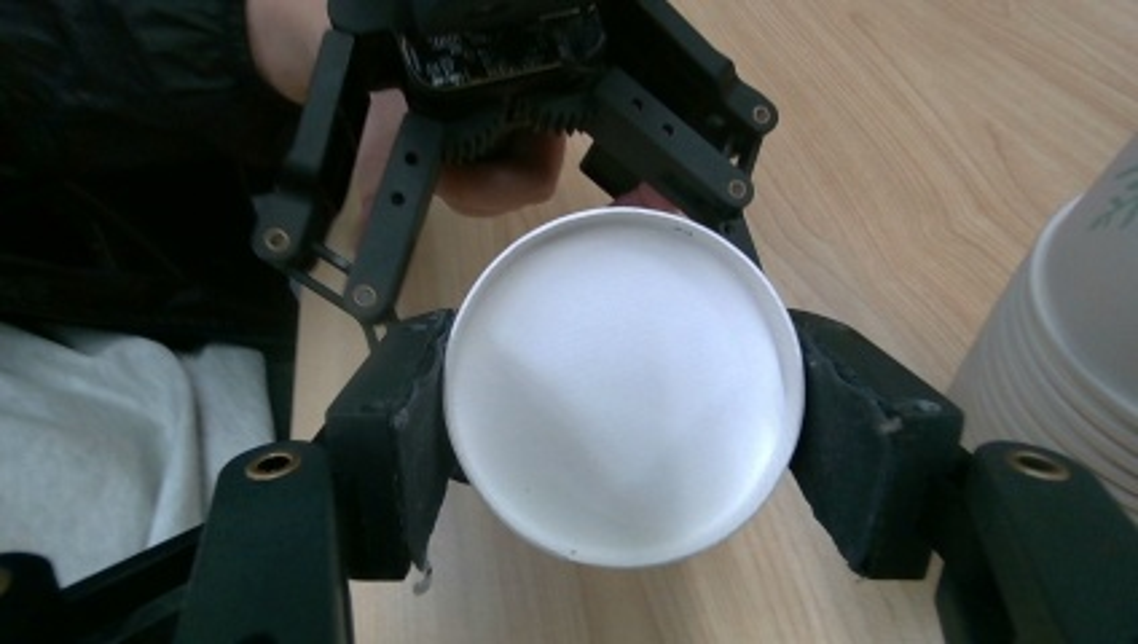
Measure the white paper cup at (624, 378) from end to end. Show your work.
Physical size ≈ 5.2 cm
Endpoints: (624, 207), (624, 564)
Size in pixels = 564 - 207 = 357 px
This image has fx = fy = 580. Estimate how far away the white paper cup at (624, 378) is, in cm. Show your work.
Distance from the camera = focal length * physical size / size in pixels = 580 * 5.2 / 357 = 8.4 cm
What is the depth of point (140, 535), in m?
0.244
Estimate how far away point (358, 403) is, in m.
0.071
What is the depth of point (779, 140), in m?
0.295
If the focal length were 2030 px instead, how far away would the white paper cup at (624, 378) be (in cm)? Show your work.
Distance from the camera = focal length * physical size / size in pixels = 2030 * 5.2 / 357 = 29.6 cm
